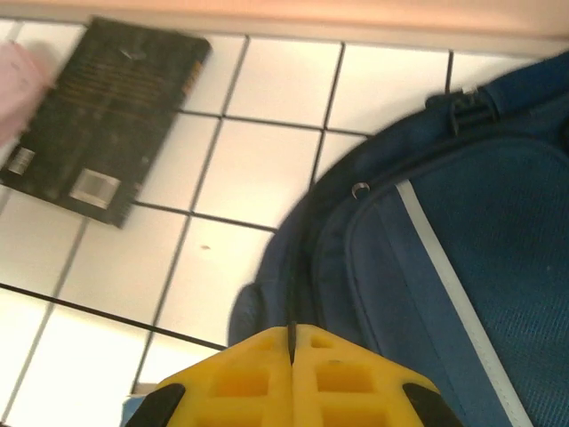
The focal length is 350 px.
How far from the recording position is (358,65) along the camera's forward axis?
332 millimetres

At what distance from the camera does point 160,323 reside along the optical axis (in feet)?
0.930

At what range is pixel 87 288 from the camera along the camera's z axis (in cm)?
30.3

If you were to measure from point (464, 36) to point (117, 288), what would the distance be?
0.387 m

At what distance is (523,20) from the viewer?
309 millimetres

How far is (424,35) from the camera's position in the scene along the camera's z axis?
13.05 inches

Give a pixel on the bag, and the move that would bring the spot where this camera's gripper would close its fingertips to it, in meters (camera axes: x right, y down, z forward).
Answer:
(462,222), offset (0.110, -0.031, 0.126)

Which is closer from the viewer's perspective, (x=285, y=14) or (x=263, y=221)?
(x=263, y=221)

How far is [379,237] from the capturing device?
223mm

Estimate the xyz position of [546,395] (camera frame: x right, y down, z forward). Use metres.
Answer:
(0.140, 0.095, 0.186)

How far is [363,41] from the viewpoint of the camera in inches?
13.40

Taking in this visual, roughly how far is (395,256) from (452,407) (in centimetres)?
8.8

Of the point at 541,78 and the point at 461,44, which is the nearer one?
the point at 541,78

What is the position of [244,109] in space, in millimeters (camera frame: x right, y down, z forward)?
(-38, -103, 336)

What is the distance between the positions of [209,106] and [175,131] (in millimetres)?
41

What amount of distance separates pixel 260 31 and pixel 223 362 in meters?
0.368

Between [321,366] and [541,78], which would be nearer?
[321,366]

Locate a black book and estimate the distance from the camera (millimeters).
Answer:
(107,124), 338 millimeters

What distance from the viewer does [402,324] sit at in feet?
0.674
